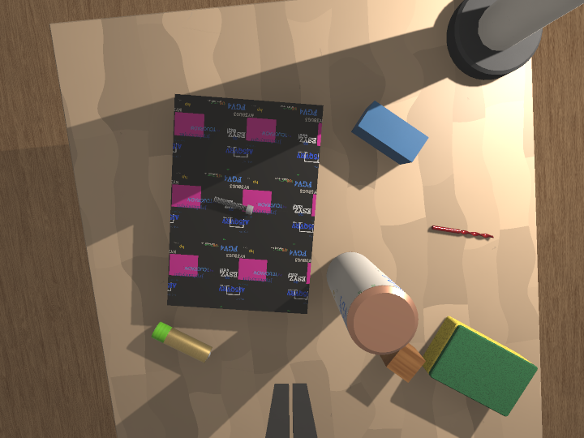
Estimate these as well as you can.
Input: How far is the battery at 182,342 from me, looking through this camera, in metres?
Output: Estimated at 0.362 m.
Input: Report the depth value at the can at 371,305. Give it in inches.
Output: Approximately 9.5 in.
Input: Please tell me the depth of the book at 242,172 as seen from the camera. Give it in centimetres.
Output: I'd say 33.8 cm.
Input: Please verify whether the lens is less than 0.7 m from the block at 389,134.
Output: yes
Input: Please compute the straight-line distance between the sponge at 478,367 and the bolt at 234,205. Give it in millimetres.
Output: Straight line: 309 mm.
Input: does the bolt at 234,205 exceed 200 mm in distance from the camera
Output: yes
